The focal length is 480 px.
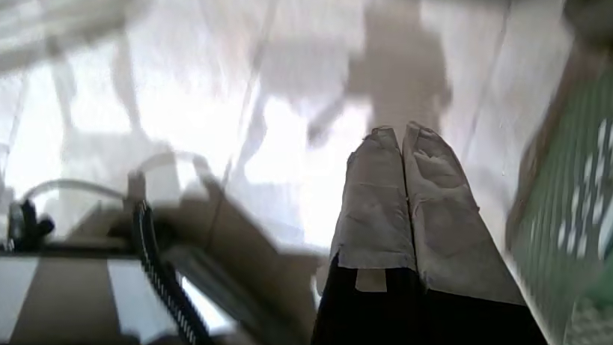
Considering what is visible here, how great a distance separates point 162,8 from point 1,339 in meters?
0.482

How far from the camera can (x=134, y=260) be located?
0.543 m

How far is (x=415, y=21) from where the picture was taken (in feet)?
2.307

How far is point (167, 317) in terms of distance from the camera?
0.539 meters

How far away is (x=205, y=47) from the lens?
74.9 centimetres

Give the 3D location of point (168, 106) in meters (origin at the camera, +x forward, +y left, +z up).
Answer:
(0.766, 0.209, 0.102)

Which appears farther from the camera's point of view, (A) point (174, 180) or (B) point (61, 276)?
(A) point (174, 180)

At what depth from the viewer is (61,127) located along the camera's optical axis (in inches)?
31.01

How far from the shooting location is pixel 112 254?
0.558 meters

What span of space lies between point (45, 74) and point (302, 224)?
1.498 feet

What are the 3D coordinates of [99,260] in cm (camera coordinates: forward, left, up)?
(55.3, 22.2, -9.5)

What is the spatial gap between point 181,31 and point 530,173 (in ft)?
1.905

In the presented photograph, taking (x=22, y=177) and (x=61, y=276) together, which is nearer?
(x=61, y=276)

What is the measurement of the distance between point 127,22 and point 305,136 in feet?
1.049

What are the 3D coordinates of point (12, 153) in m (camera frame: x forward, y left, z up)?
(0.801, 0.453, 0.030)

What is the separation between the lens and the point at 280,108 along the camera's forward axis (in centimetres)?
74.6

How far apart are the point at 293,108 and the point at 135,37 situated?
10.33 inches

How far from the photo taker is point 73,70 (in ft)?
2.545

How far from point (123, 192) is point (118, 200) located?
0.050ft

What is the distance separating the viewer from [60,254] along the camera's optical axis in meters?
0.567
